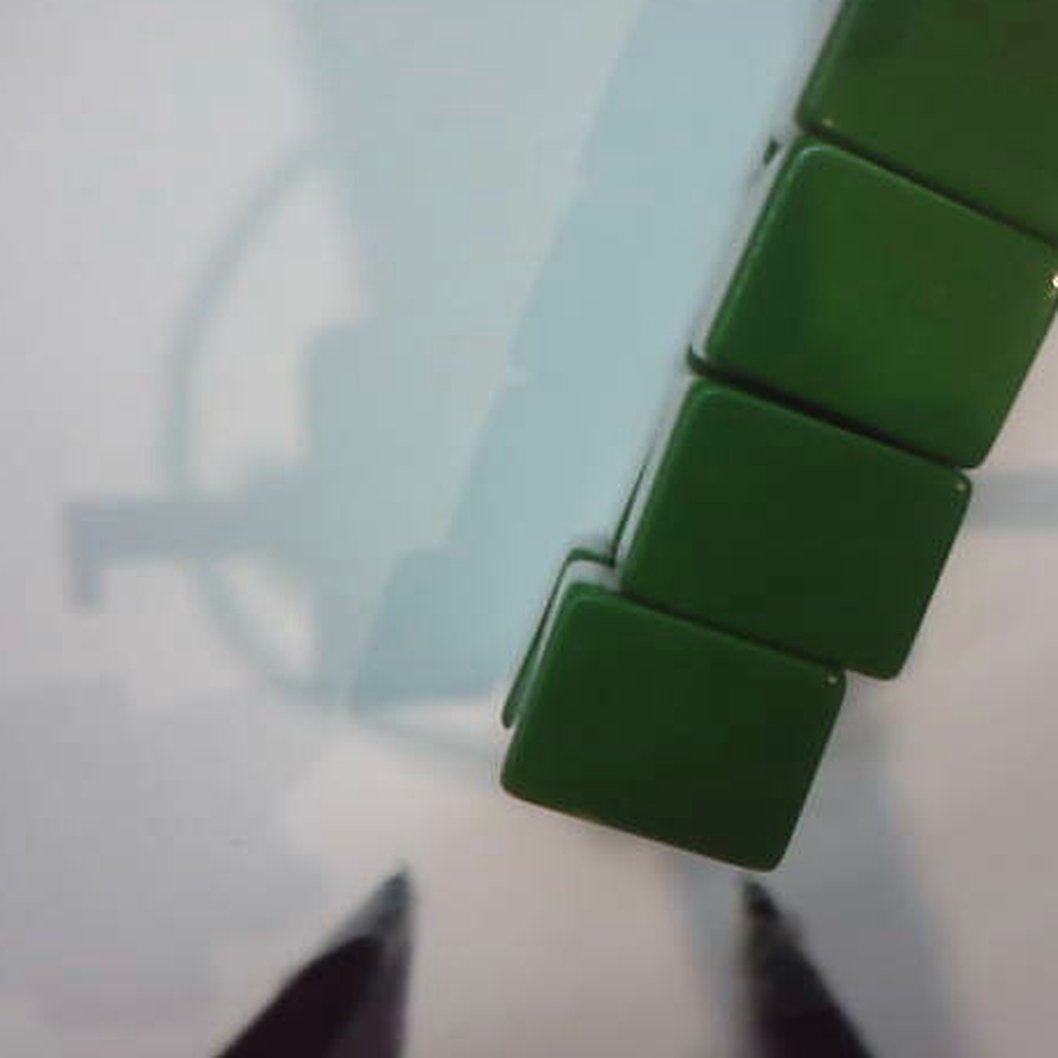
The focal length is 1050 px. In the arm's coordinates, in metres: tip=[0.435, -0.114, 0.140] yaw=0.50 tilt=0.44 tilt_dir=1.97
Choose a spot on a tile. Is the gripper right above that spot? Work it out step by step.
Tile: at (890, 306)
Spot straight below the gripper: (591, 740)
Offset right in the picture ≈ 0.040 m
Offset up in the picture ≈ 0.063 m
Picture right, in the arm's axes = (cos(yaw), sin(yaw)) = (cos(0.50), sin(0.50)) = (0.878, 0.479)
Picture up, in the arm's axes = (-sin(yaw), cos(yaw)) = (-0.479, 0.878)
Move = offset right * picture right + offset up * picture up = 0.040 * (0.878, 0.479) + 0.063 * (-0.479, 0.878) = (0.005, 0.074) m
Target = tip + move = (0.435, -0.114) + (0.005, 0.074) = (0.440, -0.040) m
Distance to move = sqrt(0.005^2 + 0.074^2) = 0.074 m
Lined up (within 0.02 m)? 0.074 >= 0.02, so no
